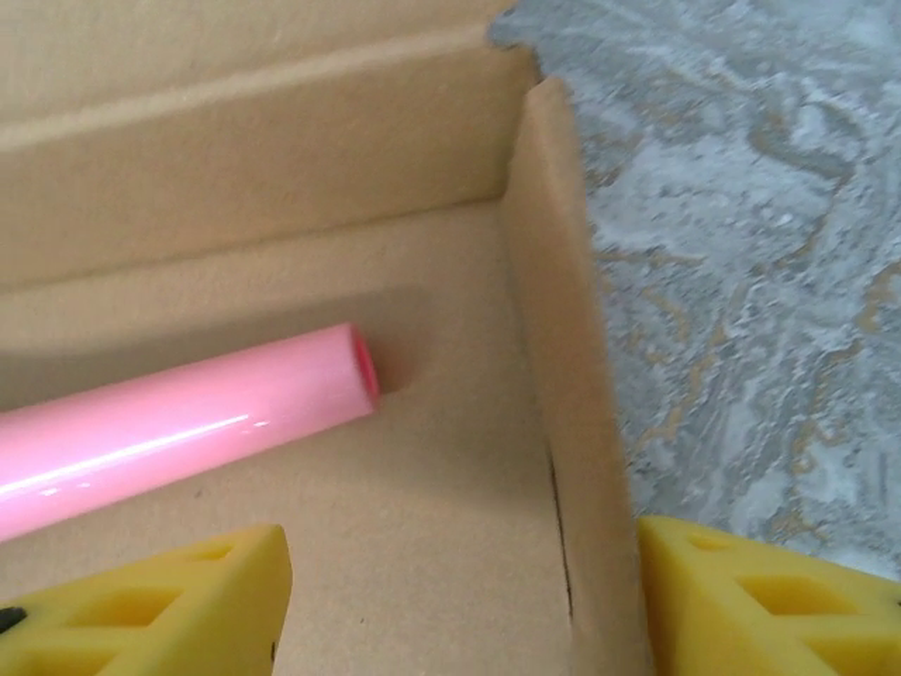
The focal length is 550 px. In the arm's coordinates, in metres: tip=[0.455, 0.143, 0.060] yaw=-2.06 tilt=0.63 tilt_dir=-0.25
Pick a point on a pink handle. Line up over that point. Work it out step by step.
Pink handle: pixel (169, 430)
Spot straight below the gripper: (487, 512)
Gap right in the picture ≈ -0.065 m
Gap up in the picture ≈ 0.021 m
Picture right, in the arm's axes = (cos(yaw), sin(yaw)) = (cos(-2.06), sin(-2.06)) = (-0.470, -0.883)
Picture up, in the arm's axes = (-sin(yaw), cos(yaw)) = (0.883, -0.470)
Move = gap right × picture right + gap up × picture up = -0.065 × (-0.470, -0.883) + 0.021 × (0.883, -0.470) = (0.049, 0.048) m
New position = tip + move = (0.455, 0.143) + (0.049, 0.048) = (0.504, 0.191) m
Length of the move = √(0.049² + 0.048²) = 0.069 m
Lined up before moving (within 0.02 m)? 0.069 ≥ 0.02, so no
